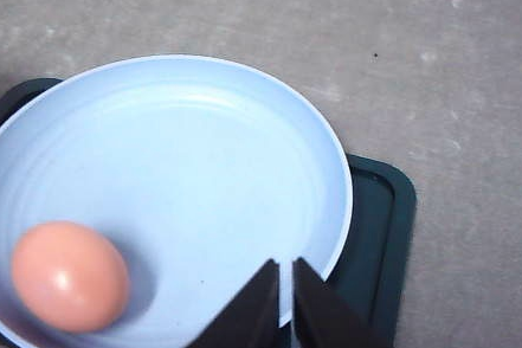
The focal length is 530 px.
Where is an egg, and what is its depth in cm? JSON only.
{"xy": [70, 276], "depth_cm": 23.0}
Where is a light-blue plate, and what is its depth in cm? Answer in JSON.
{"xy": [204, 149], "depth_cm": 32.3}
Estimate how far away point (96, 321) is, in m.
0.23
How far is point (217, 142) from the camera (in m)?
0.33
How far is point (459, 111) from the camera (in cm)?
37.3
